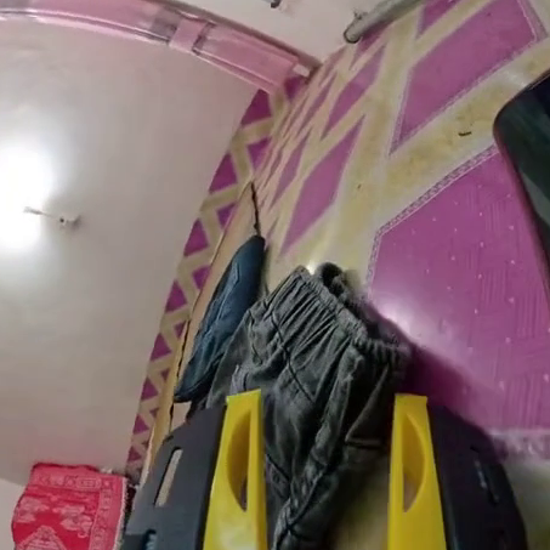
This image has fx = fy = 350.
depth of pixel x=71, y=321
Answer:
99.8 in
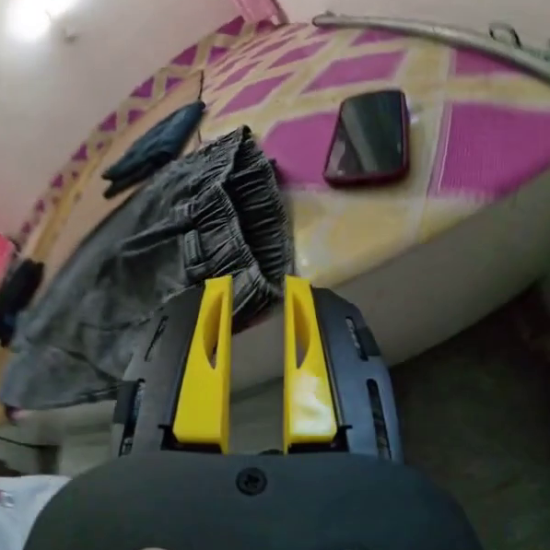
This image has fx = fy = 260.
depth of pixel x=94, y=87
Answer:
63.1 in
